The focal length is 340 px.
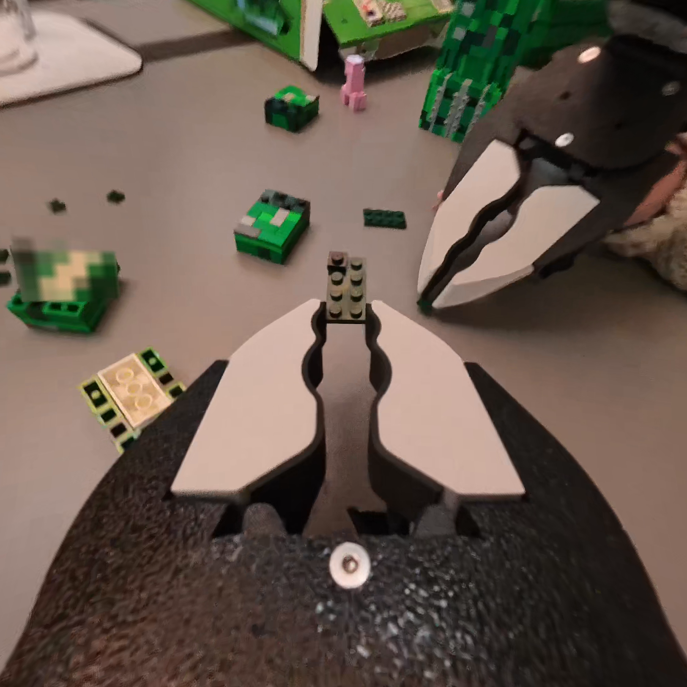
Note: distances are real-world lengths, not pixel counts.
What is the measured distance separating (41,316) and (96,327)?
2.2 cm

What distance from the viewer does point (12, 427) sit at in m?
0.149

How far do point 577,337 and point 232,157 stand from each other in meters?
0.288

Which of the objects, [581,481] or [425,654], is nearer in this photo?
[425,654]

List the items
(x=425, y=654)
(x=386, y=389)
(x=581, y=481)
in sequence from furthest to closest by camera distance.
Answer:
1. (x=386, y=389)
2. (x=581, y=481)
3. (x=425, y=654)

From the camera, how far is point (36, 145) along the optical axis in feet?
0.817

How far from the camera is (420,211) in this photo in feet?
0.875

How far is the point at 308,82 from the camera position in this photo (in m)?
0.364

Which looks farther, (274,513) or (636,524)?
(636,524)

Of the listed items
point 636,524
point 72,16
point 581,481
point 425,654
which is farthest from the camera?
point 72,16

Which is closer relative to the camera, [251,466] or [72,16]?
[251,466]

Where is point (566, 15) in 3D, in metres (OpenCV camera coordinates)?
(0.298, -0.440, 0.432)

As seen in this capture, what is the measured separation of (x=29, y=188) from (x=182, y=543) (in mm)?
283

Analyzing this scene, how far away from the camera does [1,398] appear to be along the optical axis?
154 millimetres

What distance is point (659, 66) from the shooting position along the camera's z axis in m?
0.147

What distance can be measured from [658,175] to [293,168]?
0.234 meters

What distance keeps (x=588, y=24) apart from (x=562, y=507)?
70.6cm

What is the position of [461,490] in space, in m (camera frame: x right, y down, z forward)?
(0.022, 0.027, 0.065)

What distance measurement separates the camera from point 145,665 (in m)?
0.043

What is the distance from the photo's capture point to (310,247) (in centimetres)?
23.0

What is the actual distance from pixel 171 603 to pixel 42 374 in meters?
0.166

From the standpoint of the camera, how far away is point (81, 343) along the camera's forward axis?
0.173 metres

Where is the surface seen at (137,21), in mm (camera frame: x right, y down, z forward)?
(-247, -387, 392)
